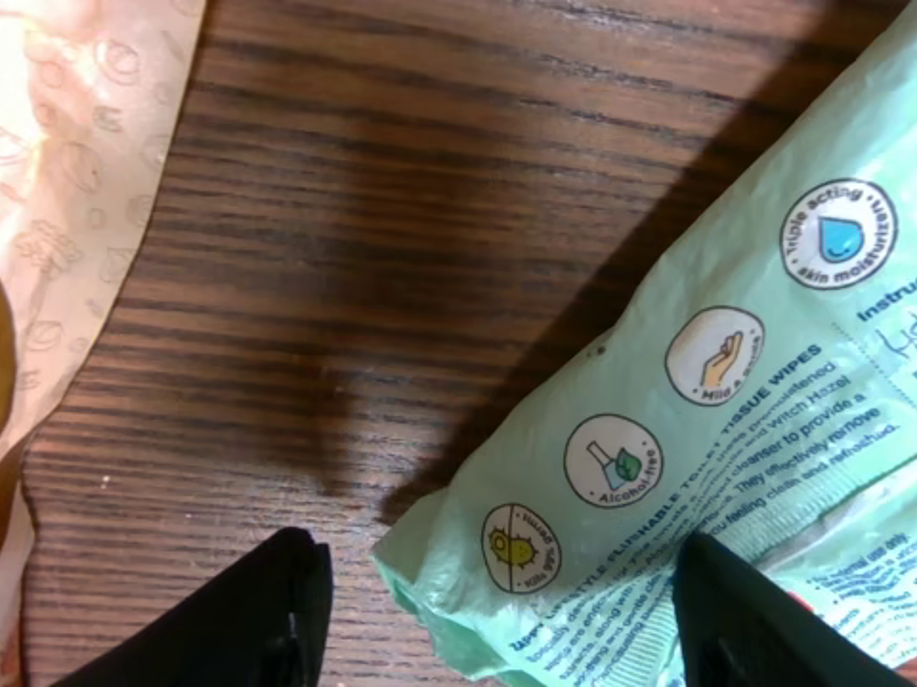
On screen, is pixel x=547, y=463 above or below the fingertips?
above
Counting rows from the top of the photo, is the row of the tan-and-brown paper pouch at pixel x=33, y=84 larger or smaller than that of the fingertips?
smaller
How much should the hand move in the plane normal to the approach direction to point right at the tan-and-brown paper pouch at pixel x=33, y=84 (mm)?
left 56 millimetres; up 68 millimetres
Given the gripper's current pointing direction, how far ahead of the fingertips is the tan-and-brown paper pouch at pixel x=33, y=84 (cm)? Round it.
~1 centimetre
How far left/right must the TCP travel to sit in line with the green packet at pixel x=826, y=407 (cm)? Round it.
right 4 centimetres
